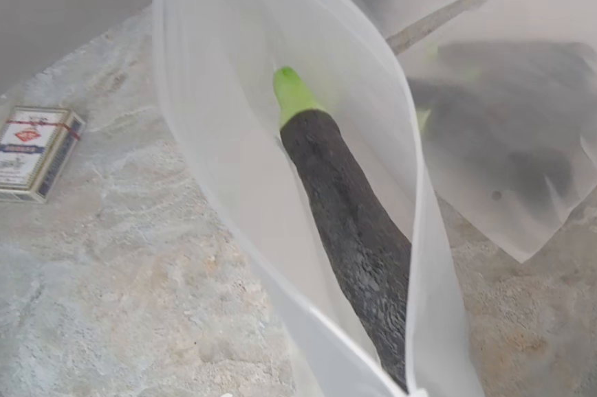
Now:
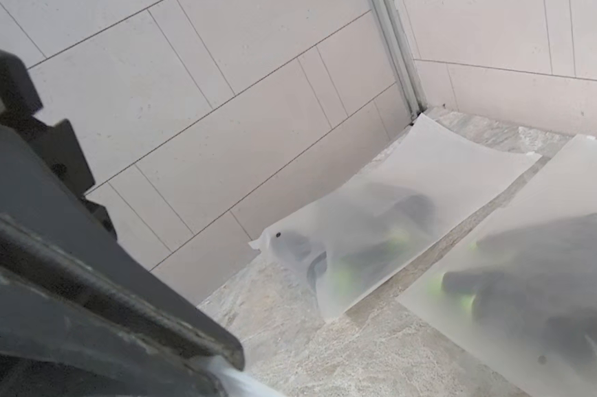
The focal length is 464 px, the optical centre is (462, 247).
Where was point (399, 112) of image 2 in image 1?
out of view
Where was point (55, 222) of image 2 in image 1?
moved
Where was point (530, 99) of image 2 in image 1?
out of view
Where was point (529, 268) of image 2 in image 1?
[491, 92]
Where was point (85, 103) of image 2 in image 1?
out of view
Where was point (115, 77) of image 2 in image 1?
out of view
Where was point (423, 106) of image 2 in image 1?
out of view
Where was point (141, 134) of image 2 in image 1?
out of view
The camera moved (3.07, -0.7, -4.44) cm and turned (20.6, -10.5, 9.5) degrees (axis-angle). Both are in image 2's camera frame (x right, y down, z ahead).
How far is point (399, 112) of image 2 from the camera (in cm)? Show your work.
Same point in image 1: out of view, so can't triangulate
Estimated depth ≈ 88.8 cm
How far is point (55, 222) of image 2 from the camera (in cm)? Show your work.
Same point in image 1: it moved, so can't triangulate
Estimated depth ≈ 11.4 cm
